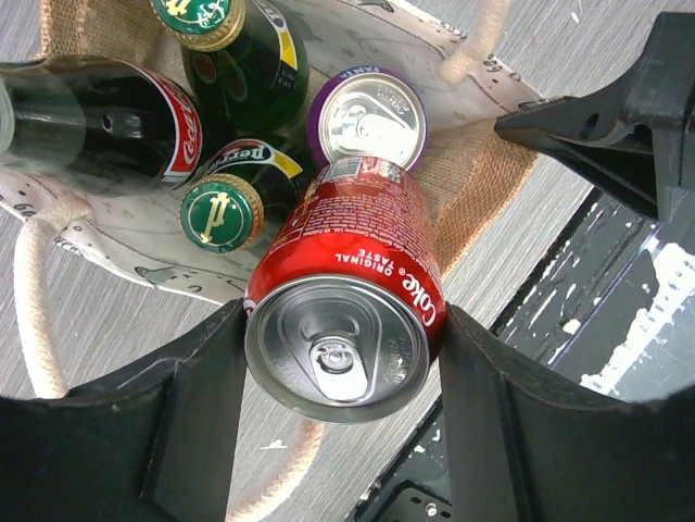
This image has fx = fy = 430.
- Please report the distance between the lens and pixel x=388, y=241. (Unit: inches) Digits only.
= 5
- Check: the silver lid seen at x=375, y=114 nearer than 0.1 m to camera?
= No.
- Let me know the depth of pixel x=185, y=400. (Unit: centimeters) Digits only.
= 8
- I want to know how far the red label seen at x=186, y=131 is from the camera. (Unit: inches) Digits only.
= 7
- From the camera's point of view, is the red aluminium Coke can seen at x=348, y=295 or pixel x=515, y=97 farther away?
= pixel x=515, y=97
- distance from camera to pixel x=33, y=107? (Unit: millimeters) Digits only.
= 108
